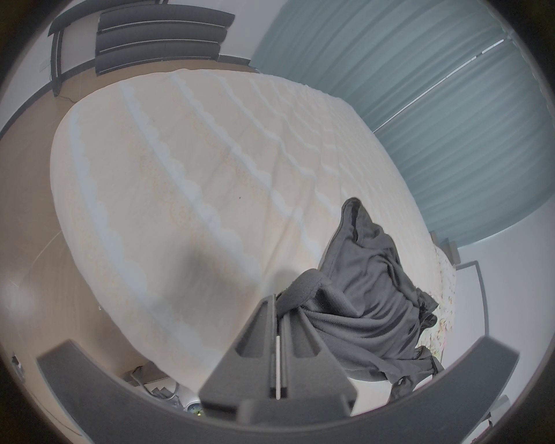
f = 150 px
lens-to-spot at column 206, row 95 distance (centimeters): 17
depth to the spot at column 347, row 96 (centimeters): 109
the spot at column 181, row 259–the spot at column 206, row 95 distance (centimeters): 23
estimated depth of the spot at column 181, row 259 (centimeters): 10
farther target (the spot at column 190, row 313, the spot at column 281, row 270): spot at column 281, row 270
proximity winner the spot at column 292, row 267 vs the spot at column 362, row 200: spot at column 292, row 267
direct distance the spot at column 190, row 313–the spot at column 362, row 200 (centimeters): 34
